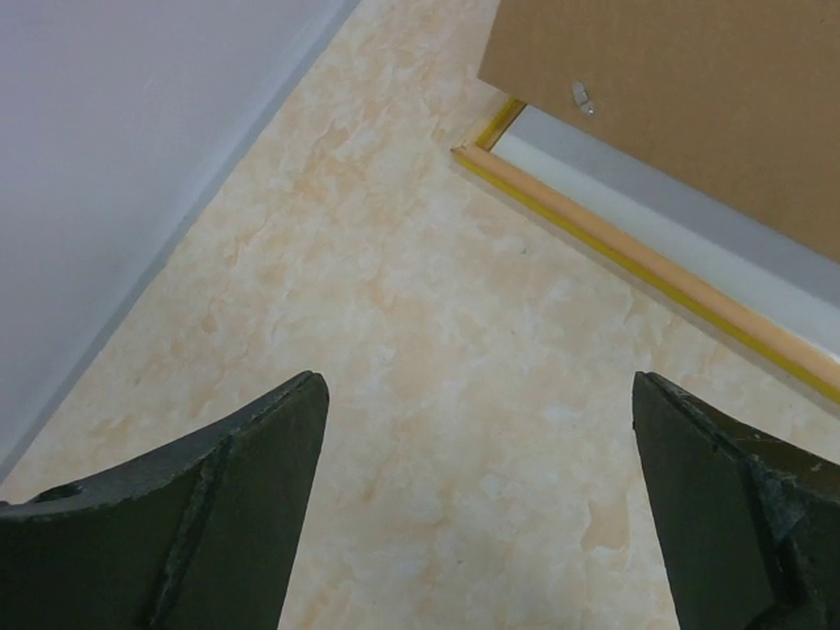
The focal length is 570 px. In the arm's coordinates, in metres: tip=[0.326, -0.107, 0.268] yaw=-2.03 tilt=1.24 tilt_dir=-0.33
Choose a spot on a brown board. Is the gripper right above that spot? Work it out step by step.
Brown board: pixel (830, 110)
Going straight down, the gripper lands at: (605, 469)
Error right in the image ≈ 0.138 m
Error up in the image ≈ 0.162 m
Image right, in the arm's axes = (cos(yaw), sin(yaw)) = (cos(-2.03), sin(-2.03)) = (-0.443, -0.896)
Image up, in the arm's axes = (-sin(yaw), cos(yaw)) = (0.896, -0.443)
Move = error right × image right + error up × image up = 0.138 × (-0.443, -0.896) + 0.162 × (0.896, -0.443) = (0.084, -0.195) m
Target = tip + move = (0.326, -0.107) + (0.084, -0.195) = (0.410, -0.302) m
Distance to move = √(0.084² + (-0.195)²) = 0.212 m
Lined up (within 0.02 m)? 0.212 ≥ 0.02, so no
